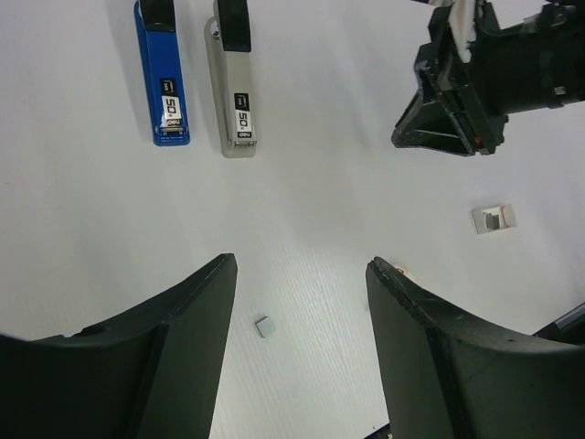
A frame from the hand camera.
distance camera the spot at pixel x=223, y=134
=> The estimated depth of the spot at pixel x=223, y=134 from the camera is 13.4 in.
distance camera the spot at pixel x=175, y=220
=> The estimated depth of the spot at pixel x=175, y=220 from the camera is 12.5 in.
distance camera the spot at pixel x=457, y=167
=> The estimated depth of the spot at pixel x=457, y=167 from the camera is 17.6 in.
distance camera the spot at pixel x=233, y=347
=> The estimated depth of the spot at pixel x=233, y=347 from the camera is 12.2 in.
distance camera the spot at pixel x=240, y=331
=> The estimated depth of the spot at pixel x=240, y=331 from the camera is 12.4 in.
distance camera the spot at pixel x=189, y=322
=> The estimated depth of the spot at pixel x=189, y=322 from the camera is 3.6 in.
